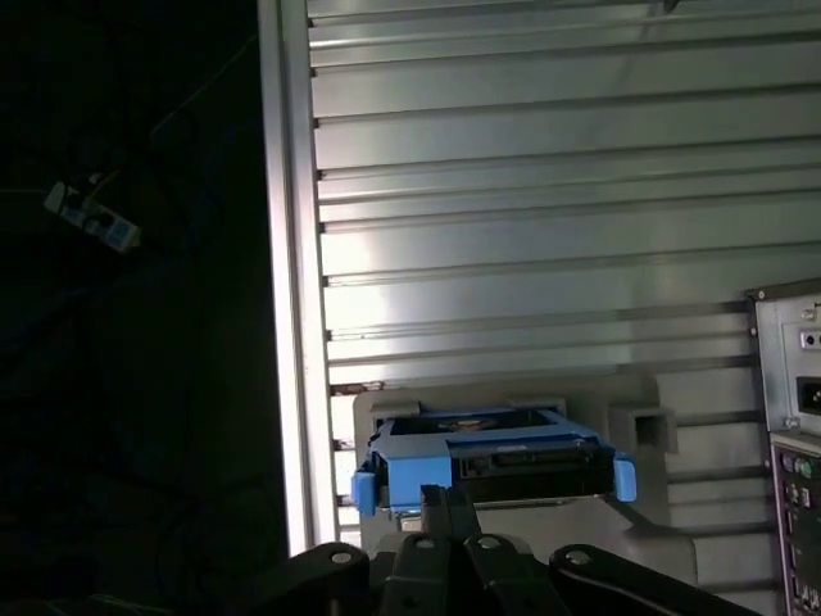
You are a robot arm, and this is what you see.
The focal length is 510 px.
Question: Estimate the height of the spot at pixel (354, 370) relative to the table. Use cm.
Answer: Its height is 0.0 cm.

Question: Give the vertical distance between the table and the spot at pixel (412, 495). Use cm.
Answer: Its height is 15.9 cm.

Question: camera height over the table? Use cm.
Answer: The camera is at 37.0 cm.

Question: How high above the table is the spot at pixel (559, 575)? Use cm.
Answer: Its height is 26.3 cm.

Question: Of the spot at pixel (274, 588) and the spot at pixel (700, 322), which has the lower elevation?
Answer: It's the spot at pixel (700, 322).

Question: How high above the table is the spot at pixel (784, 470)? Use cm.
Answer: Its height is 2.1 cm.

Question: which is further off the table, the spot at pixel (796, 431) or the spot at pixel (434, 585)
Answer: It's the spot at pixel (434, 585).

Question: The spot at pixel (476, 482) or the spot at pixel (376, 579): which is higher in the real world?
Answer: It's the spot at pixel (376, 579).

